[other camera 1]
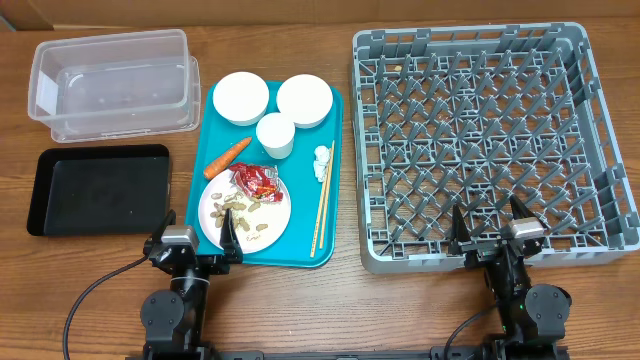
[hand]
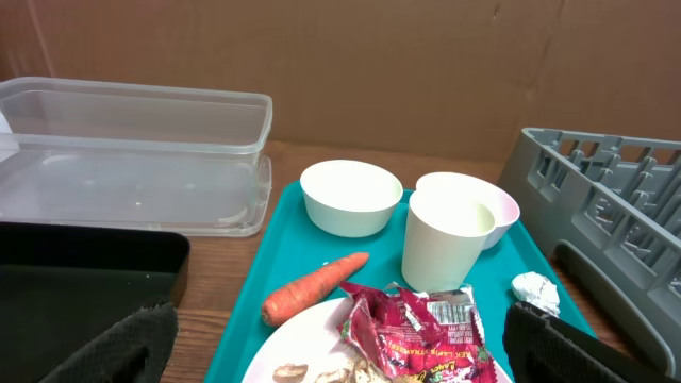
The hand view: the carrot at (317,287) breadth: 2cm
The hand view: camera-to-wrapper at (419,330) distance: 26cm
